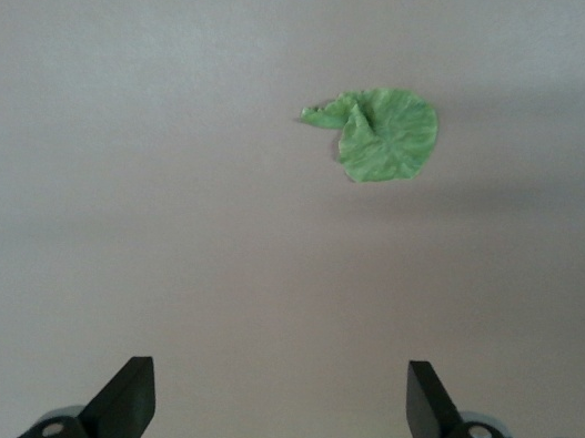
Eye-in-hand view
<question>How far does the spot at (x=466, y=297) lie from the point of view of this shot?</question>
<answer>Its depth is about 0.529m.</answer>
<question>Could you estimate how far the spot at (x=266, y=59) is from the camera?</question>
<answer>That's 0.461m.</answer>
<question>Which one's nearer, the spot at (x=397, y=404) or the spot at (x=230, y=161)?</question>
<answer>The spot at (x=230, y=161) is closer.</answer>
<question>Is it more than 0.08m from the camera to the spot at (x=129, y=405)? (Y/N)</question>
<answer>Y.</answer>
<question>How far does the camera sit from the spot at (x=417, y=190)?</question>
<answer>I'd say 0.491m.</answer>
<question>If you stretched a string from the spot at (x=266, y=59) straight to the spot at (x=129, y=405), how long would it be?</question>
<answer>Estimated: 0.401m.</answer>
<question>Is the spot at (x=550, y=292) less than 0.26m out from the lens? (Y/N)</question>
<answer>N.</answer>
